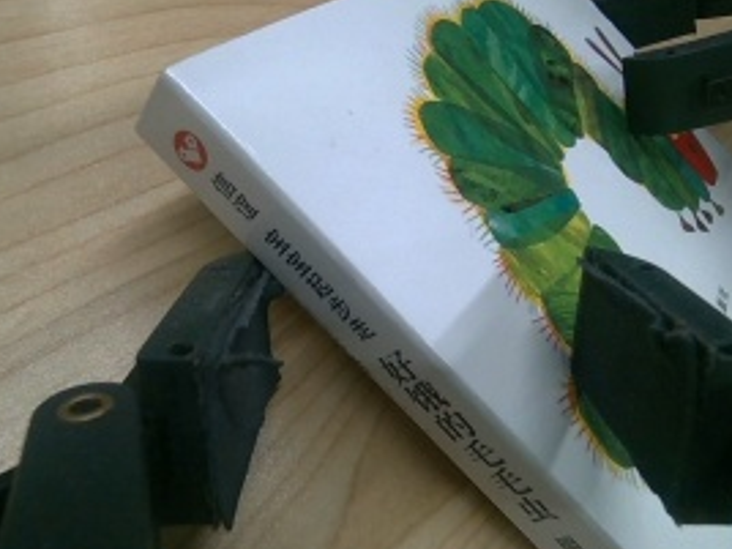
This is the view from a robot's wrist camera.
Find the distance between the surface at [323, 479] and the camera. approx. 106 mm
Find the distance between the surface at [20, 20] and the camera. approx. 128 mm
Find the distance between the surface at [359, 503] and the camera. approx. 106 mm
Find the distance between the surface at [670, 187] and the camera. approx. 174 mm
